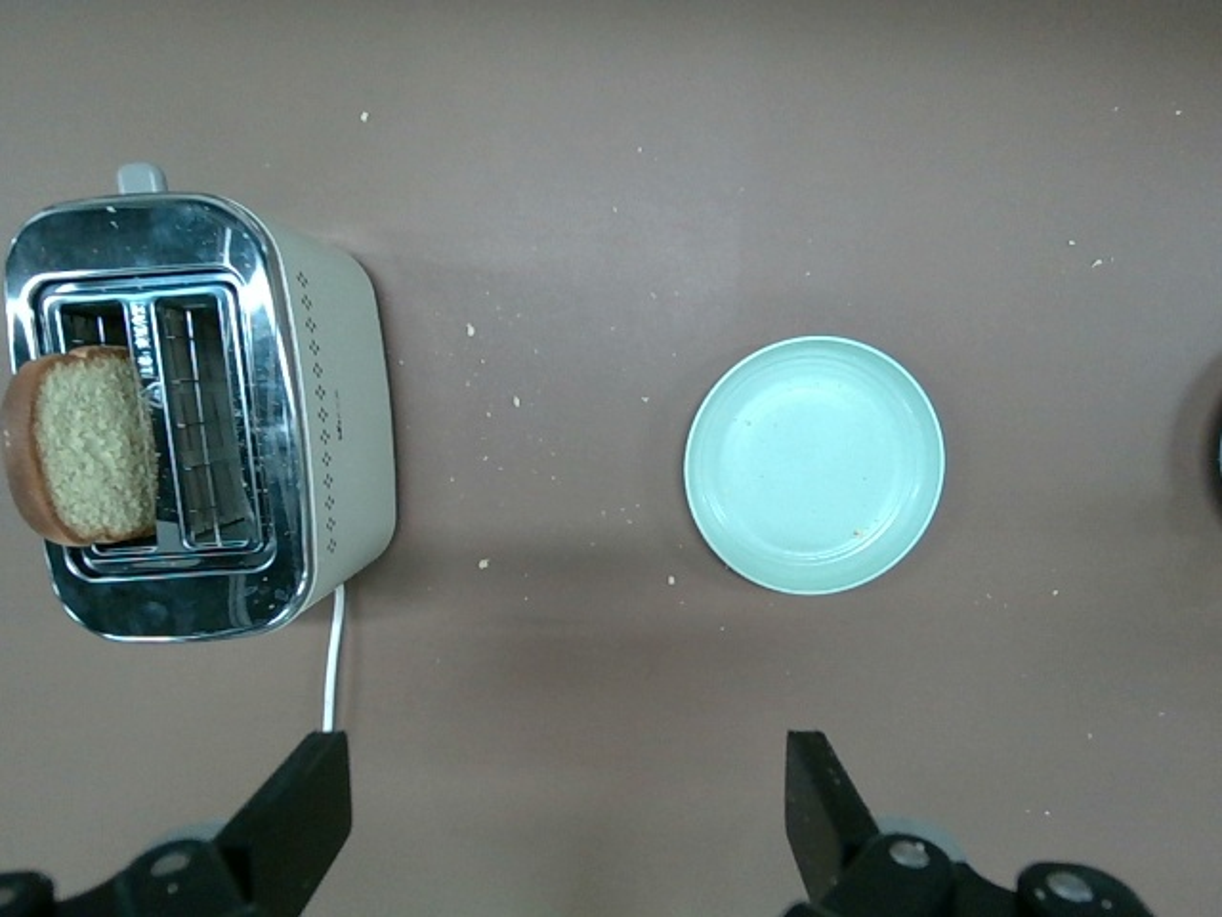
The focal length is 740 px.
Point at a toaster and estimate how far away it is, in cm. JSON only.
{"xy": [243, 319], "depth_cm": 39.3}
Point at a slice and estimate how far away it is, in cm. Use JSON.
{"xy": [79, 428], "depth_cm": 37.9}
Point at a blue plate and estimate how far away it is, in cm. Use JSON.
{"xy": [816, 453], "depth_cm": 57.3}
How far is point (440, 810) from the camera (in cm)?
61.9
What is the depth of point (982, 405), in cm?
57.5
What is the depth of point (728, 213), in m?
0.558
